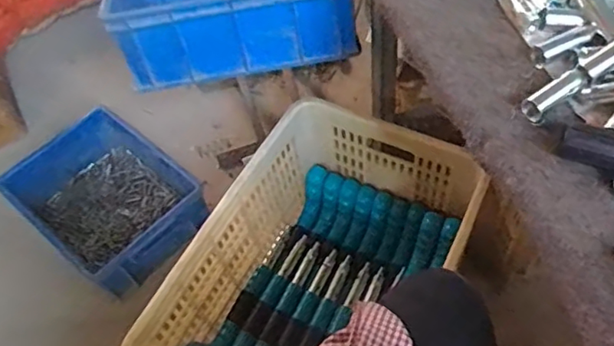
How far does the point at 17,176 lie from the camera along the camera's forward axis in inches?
47.11

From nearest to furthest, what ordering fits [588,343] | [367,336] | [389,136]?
1. [588,343]
2. [367,336]
3. [389,136]

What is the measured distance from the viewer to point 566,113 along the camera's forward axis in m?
0.552

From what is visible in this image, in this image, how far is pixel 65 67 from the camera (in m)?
1.557

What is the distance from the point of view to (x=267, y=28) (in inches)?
36.52

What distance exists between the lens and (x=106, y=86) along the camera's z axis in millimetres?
1358

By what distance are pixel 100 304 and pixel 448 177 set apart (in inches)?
31.70

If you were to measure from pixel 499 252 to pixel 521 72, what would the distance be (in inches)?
21.39

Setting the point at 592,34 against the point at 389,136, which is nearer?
the point at 592,34

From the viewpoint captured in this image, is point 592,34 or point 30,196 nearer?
point 592,34

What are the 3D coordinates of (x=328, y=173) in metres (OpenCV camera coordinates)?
(0.043, 0.000, 1.109)

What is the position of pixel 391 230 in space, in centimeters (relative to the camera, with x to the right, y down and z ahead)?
(16.3, 11.1, 107.4)

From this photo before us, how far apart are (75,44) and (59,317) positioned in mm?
741

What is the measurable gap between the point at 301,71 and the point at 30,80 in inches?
28.47

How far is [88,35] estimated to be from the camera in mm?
1553

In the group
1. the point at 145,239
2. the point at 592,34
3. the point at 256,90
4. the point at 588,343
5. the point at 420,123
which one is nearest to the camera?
the point at 588,343

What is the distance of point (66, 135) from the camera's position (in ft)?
4.044

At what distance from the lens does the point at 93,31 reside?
5.083 feet

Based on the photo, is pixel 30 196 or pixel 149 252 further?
pixel 30 196

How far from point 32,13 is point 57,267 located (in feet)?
2.312

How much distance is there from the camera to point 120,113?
135.6cm

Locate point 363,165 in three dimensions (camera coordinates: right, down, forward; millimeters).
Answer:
(108, -14, 1060)

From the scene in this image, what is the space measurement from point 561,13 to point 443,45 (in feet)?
0.444
